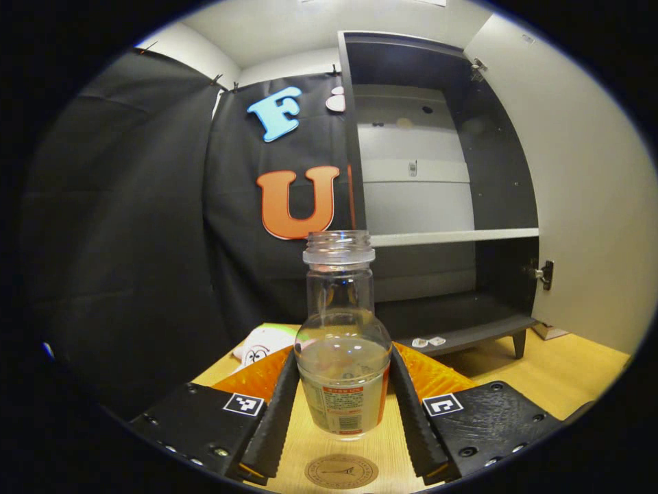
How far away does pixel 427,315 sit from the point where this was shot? Pixel 427,315 sits about 39.9 centimeters away.
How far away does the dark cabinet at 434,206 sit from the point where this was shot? The dark cabinet at 434,206 sits about 52.3 centimeters away.
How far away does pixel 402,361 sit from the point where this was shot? Pixel 402,361 sits about 10.4 centimeters away.
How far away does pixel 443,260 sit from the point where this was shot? Pixel 443,260 sits about 50.1 centimeters away.
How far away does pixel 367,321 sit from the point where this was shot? Pixel 367,321 sits about 10.6 centimeters away.
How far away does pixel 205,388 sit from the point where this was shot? Pixel 205,388 sits about 6.7 centimeters away.
